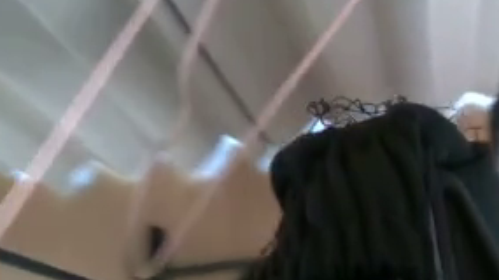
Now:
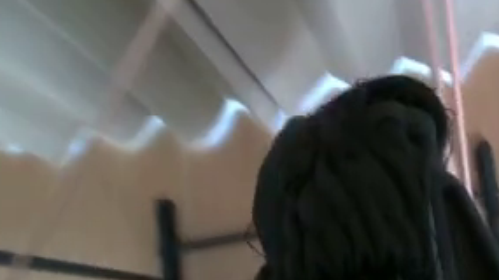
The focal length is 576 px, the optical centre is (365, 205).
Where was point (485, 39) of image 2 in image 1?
[467, 97]
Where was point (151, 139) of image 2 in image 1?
[151, 170]
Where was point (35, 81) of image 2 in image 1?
[49, 105]
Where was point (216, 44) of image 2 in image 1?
[214, 81]
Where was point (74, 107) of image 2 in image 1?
[81, 133]
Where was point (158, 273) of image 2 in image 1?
out of view
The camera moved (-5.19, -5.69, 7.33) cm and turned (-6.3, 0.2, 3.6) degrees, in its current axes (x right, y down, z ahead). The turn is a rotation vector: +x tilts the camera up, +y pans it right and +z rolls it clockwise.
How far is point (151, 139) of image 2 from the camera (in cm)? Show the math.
Same point in image 1: (151, 170)
Lens distortion: small
Corrected for the turn = (151, 170) rotated by (6.3, -0.2, -3.6) degrees = (142, 120)
Parallax in y = 120 - 139 = -19 px
Pixels from centre = 120 - 205 = -85 px
Depth = (focal length * move down - pixels from centre * move ahead) / parallax = (576 * (-5.69) - (-85) * 7.33) / (-19) = (-3277.44 - (-623.05)) / (-19) = -2654.39 / (-19) = 139.7 cm
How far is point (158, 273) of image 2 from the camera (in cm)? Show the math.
Same point in image 1: out of view, so can't triangulate
Depth ≈ 135.3 cm
